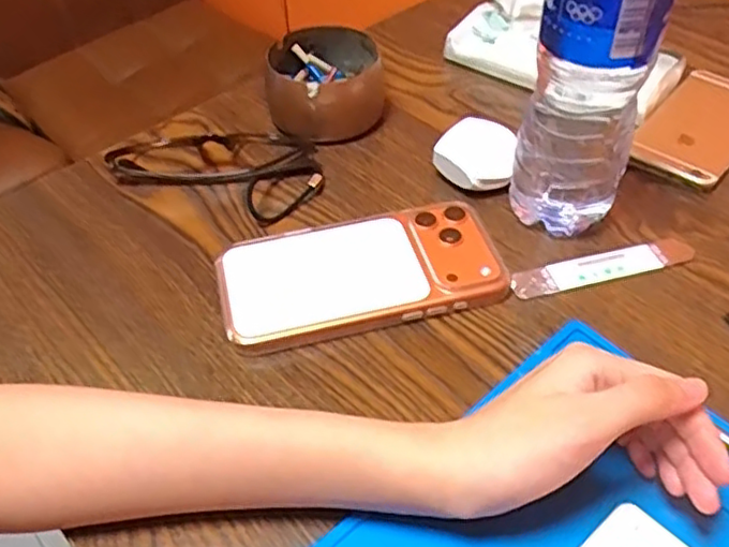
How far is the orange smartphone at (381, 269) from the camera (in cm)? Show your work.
Opposite edges: (221, 306), (496, 248)
True size across the view ≈ 16.6 cm
Apparent size = √((496 - 221)² + (306 - 248)²) = 281 px
Focal length ≈ 700 px
Distance from the camera = focal length · true size / apparent size = 700 · 16.6 / 281 = 41.4 cm
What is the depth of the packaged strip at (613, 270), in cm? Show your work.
Opposite edges: (511, 288), (690, 246)
True size across the view ≈ 11.1 cm
Apparent size = √((690 - 511)² + (288 - 246)²) = 184 px
Distance from the camera = focal length · true size / apparent size = 700 · 11.1 / 184 = 42.2 cm
